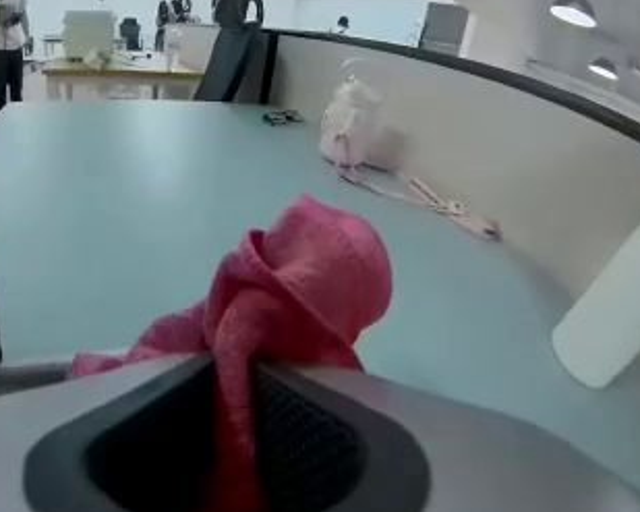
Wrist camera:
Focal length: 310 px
Point (332, 243) vs point (487, 367), which is nearer the lens?
Answer:
Point (332, 243).
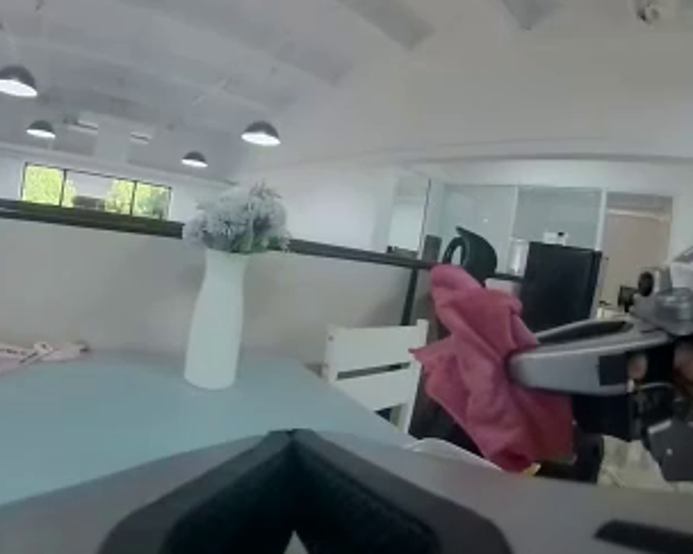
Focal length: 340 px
Point (311, 62) vs point (245, 400), which is nearer the lens?
Answer:
Point (245, 400).
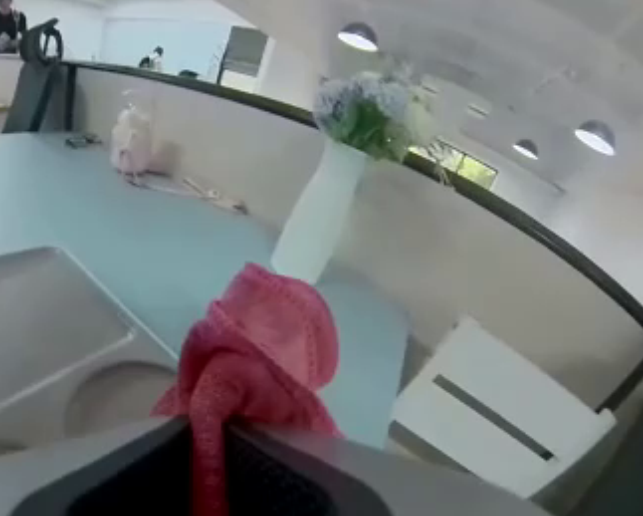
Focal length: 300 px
Point (200, 230) vs point (74, 238), which is nearer the lens?
Answer:
Point (74, 238).
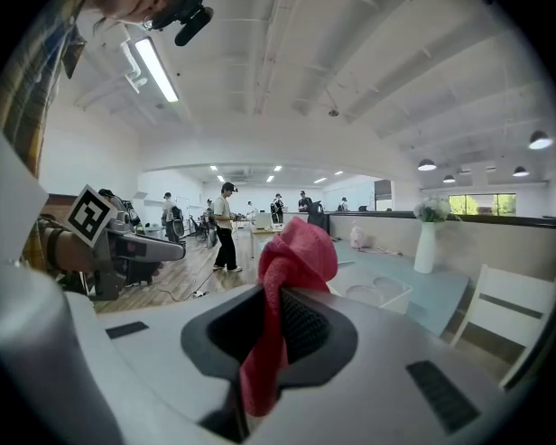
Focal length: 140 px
Point (291, 182) vs point (375, 283), which is nearer the lens?
Answer:
Point (375, 283).
